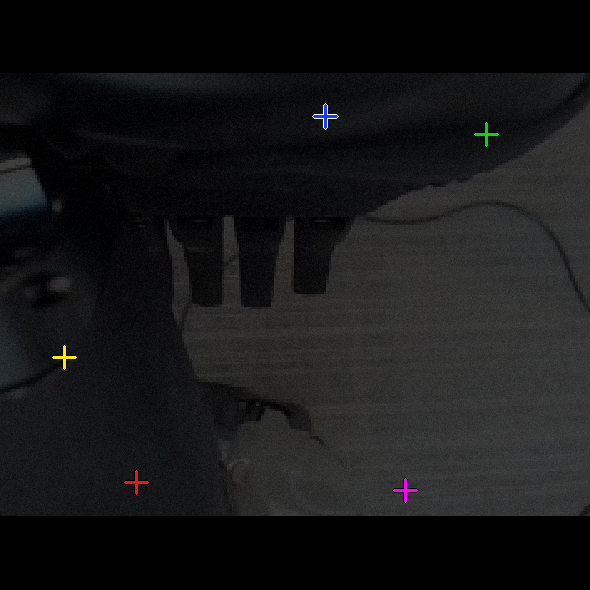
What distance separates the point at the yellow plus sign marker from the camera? 51 mm, roughly.
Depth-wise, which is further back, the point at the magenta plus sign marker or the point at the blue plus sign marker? The point at the magenta plus sign marker is the farther one.
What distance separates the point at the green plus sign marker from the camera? It's 69 mm away.
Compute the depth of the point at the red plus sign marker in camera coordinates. About 65 mm.
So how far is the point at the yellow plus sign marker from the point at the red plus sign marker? Around 26 mm.
